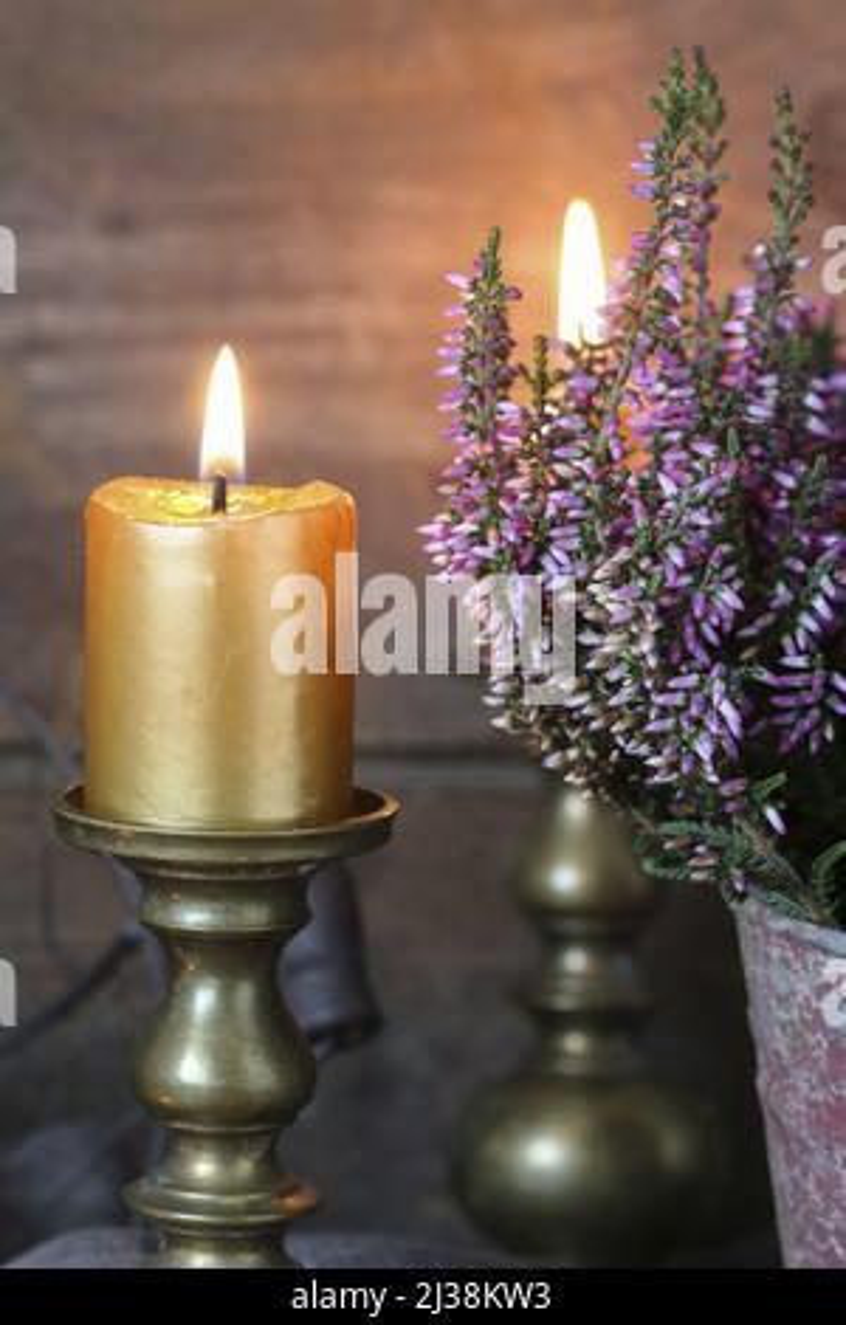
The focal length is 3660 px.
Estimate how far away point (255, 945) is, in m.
0.764
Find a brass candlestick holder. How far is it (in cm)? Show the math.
Location: (221, 1024)
Edge pixels: (221, 1267), (227, 833)
Span in the image = sqrt((227 - 221)**2 + (1267 - 833)**2) = 434 px
True span ~ 9.1 cm
Depth = focal length * true span / span in the image = 3660 * 9.1 / 434 = 76.7 cm
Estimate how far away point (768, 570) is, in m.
0.789
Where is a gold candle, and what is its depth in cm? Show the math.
Location: (210, 649)
Edge pixels: (221, 362), (221, 824)
Span in the image = 824 - 362 = 462 px
True span ~ 9.5 cm
Depth = focal length * true span / span in the image = 3660 * 9.5 / 462 = 75.3 cm
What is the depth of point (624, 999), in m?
1.035
